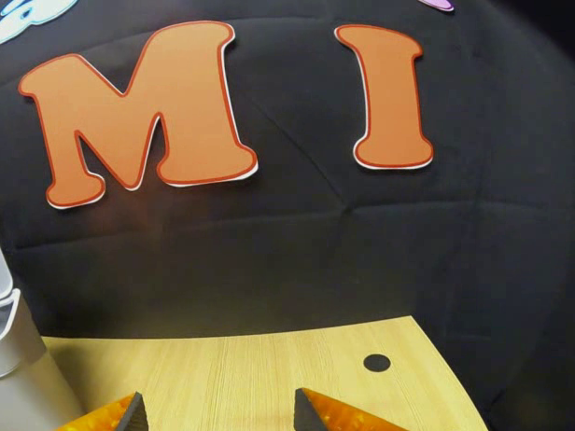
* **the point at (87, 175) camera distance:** 45.4 cm
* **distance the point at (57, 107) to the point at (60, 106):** 0.6 cm
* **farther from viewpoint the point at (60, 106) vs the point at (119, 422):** the point at (60, 106)
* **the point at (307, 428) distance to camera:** 10.7 cm
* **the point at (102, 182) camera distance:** 46.2 cm
